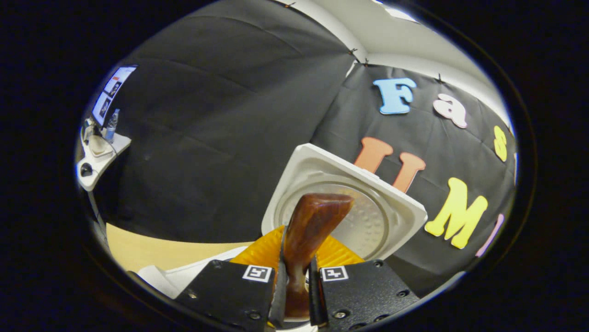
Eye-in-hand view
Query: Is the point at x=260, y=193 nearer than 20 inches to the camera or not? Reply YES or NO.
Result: NO
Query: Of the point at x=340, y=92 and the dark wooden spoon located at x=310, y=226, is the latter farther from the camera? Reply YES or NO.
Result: NO
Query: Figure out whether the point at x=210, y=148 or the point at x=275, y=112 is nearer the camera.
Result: The point at x=210, y=148
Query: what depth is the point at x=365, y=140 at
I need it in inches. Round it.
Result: 25 inches
